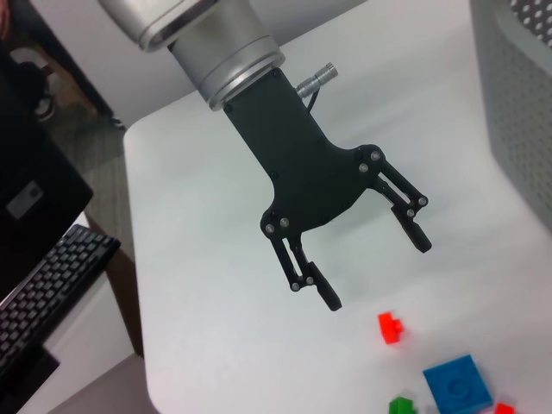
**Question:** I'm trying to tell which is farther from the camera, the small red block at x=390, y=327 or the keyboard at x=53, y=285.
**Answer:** That's the keyboard.

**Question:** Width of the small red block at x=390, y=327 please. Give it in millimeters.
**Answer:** That'd be about 16 mm.

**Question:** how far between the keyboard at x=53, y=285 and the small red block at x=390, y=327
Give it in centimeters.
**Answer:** About 63 cm apart.

